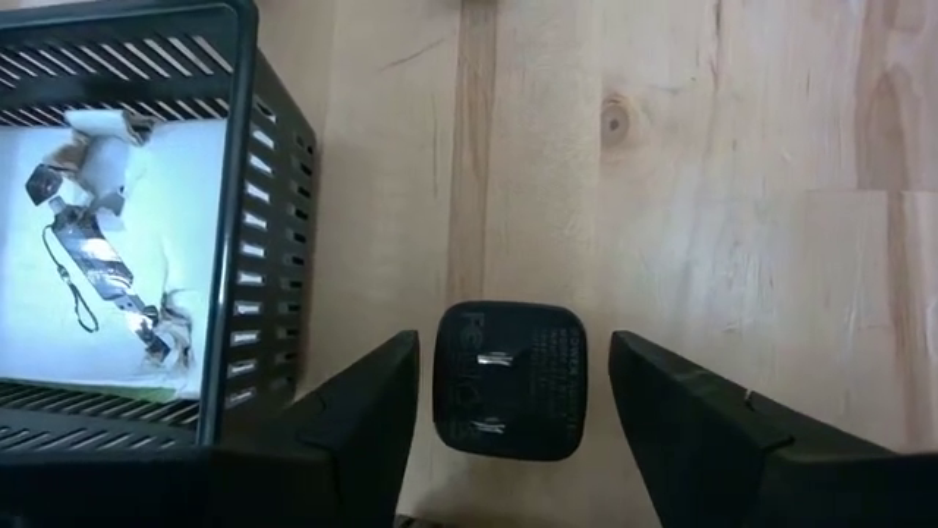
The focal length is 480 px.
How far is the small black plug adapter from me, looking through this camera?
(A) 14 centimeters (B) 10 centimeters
B
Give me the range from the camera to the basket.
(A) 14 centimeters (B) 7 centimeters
A
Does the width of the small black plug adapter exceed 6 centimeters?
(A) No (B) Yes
A
